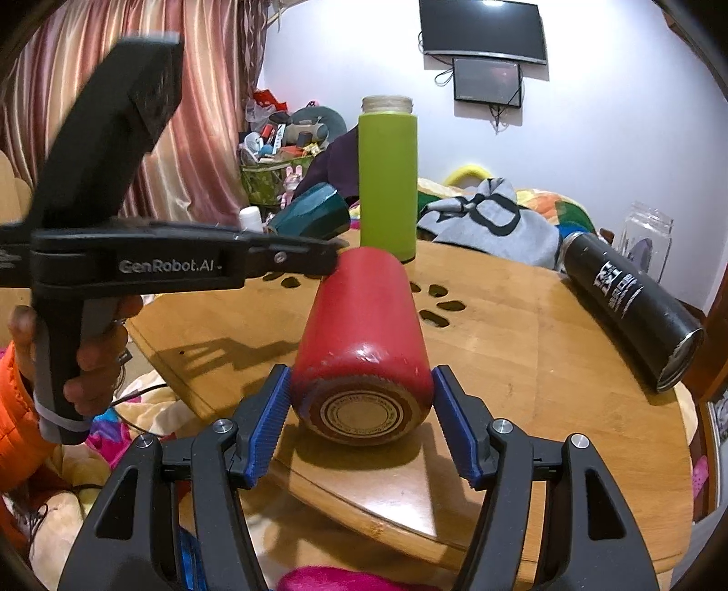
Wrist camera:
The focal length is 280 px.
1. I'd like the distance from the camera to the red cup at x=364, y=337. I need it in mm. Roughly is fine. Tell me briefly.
About 100 millimetres from the camera.
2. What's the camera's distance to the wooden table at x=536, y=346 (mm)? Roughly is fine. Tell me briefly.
It's 180 millimetres away.
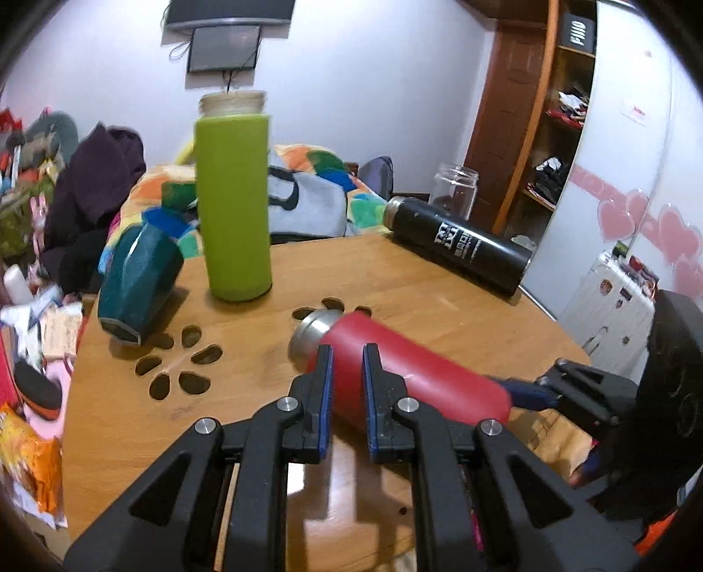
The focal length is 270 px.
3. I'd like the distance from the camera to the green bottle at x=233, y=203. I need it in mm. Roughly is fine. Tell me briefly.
About 188 millimetres from the camera.
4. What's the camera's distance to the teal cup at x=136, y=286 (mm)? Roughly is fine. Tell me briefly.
It's 162 millimetres away.
